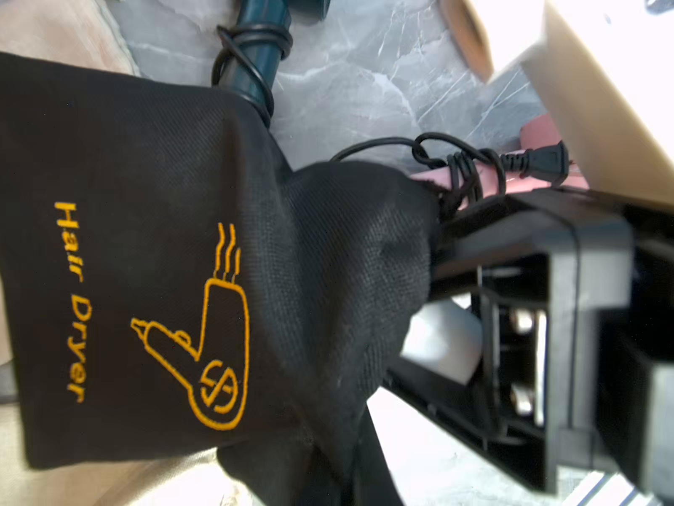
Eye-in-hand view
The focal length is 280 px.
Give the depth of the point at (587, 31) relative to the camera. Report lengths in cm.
The point at (587, 31) sits about 6.3 cm away.
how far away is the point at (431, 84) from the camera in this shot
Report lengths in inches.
Its depth is about 9.5 in.
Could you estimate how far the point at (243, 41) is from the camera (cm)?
18.0 cm.
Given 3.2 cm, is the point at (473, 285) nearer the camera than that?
No
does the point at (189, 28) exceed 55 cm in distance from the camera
No
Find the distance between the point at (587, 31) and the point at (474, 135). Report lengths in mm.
My estimate is 197 mm.
